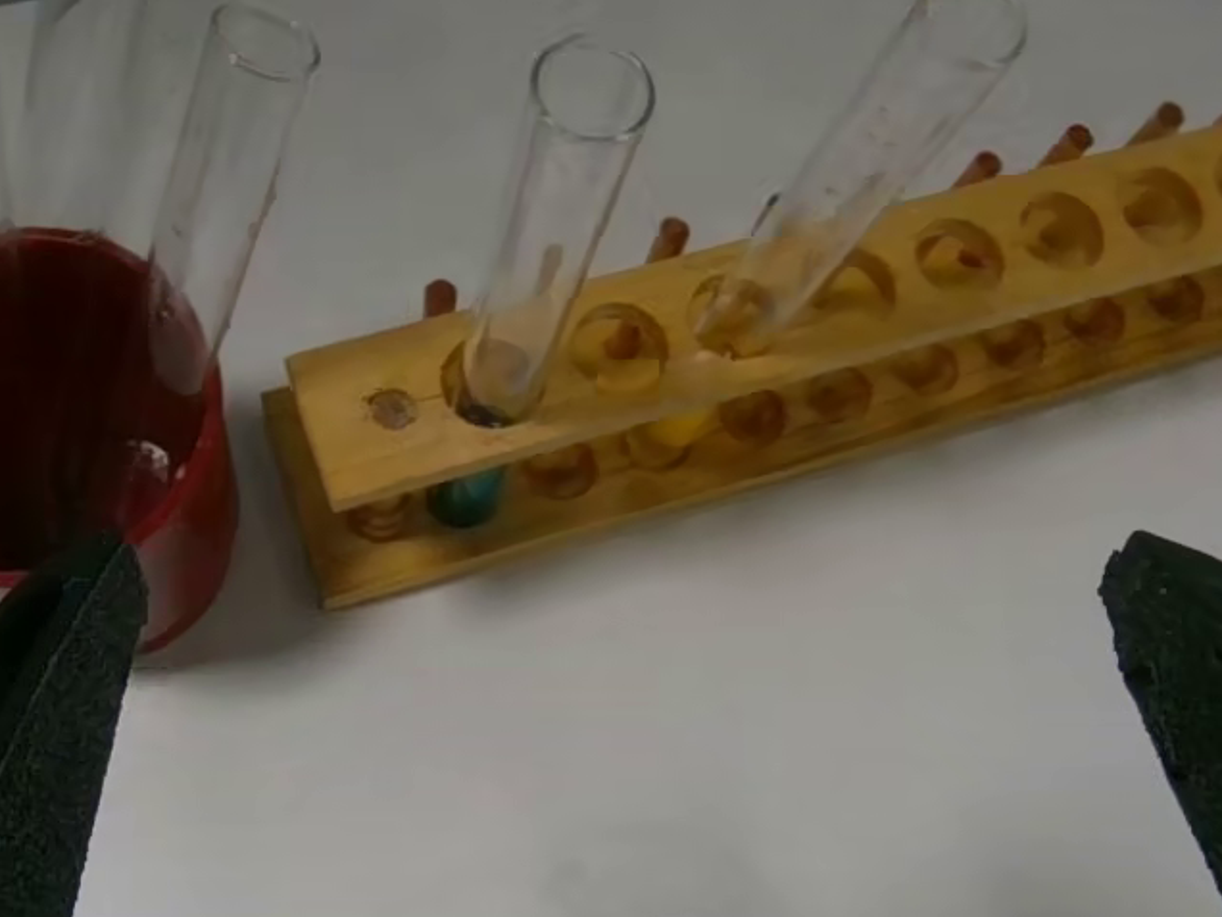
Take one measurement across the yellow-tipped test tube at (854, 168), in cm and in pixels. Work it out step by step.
True span: about 1.8 cm
Opposite edges: (819, 143), (898, 199)
Span in the image = sqrt((898 - 819)^2 + (199 - 143)^2) = 97 px
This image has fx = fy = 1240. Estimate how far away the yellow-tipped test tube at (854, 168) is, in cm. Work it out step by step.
Depth = focal length * true span / span in the image = 1240 * 1.8 / 97 = 23.0 cm
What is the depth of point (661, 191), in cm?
39.6
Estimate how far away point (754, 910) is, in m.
0.334
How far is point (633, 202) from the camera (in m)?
0.393
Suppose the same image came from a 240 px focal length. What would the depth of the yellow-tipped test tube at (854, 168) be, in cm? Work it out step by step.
Depth = focal length * true span / span in the image = 240 * 1.8 / 97 = 4.5 cm
